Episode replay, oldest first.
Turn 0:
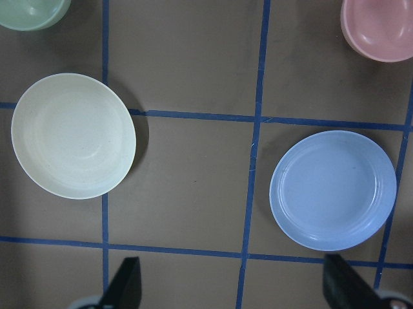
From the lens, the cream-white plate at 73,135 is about 49.3cm away.
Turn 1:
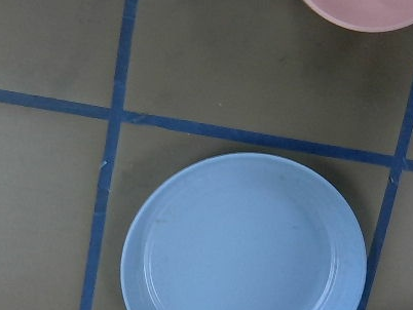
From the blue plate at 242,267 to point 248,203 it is 5.7cm.
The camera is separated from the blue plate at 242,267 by 41.2cm.
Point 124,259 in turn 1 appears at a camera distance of 39.2cm.
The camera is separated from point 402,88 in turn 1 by 39.3cm.
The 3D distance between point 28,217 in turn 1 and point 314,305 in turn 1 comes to 25.7cm.
